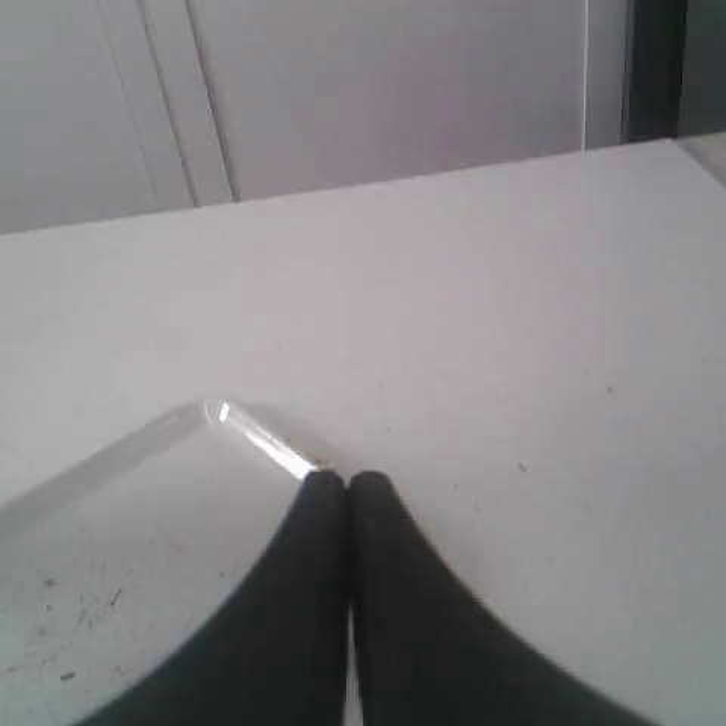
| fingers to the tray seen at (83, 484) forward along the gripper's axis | 249 mm. |
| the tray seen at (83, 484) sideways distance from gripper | 132 mm to the left. |
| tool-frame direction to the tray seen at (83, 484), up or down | Down. |
